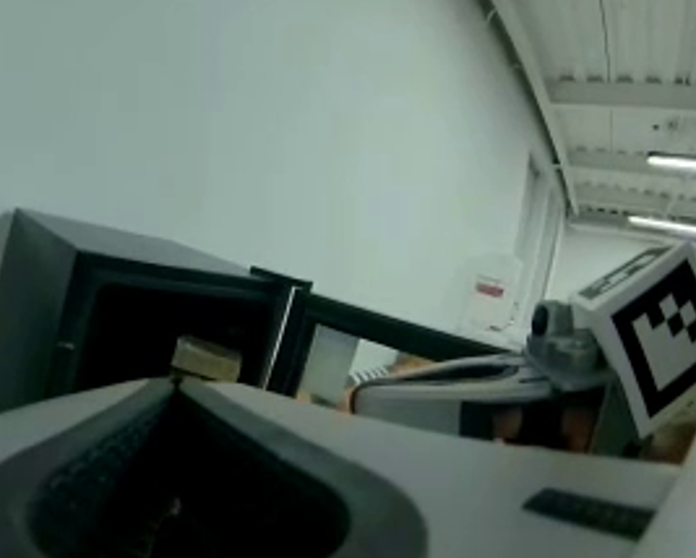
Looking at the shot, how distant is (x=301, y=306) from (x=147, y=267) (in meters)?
0.26

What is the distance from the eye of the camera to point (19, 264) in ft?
1.46

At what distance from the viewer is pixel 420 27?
1.60 m

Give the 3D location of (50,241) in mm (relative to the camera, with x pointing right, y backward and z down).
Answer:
(-355, -388, -33)

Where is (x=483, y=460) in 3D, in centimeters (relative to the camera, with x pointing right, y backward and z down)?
(2.8, -8.4, 3.6)

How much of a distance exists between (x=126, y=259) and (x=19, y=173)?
36.3 cm

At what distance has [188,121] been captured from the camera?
77.7 centimetres

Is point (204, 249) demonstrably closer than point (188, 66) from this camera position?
No

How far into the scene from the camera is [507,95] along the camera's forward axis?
2.83 meters

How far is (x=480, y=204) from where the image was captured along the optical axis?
2657 millimetres

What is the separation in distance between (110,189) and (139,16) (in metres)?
0.38

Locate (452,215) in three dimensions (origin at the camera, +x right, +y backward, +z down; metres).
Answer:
(0.567, -2.255, -0.326)

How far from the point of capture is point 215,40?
0.78m

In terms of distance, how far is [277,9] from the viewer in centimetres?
91.3

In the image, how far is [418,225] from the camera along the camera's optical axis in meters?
1.92

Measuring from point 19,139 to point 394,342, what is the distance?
0.70 meters

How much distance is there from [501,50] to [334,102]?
2.08 metres

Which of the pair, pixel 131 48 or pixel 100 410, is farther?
pixel 131 48

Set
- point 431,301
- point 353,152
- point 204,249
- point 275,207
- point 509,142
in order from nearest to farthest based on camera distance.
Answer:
point 204,249, point 275,207, point 353,152, point 431,301, point 509,142

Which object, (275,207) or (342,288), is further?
(342,288)

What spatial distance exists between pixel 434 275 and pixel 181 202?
162.3 cm

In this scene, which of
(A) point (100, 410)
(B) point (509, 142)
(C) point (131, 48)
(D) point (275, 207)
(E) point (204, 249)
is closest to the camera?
(A) point (100, 410)

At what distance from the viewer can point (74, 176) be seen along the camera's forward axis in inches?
23.17
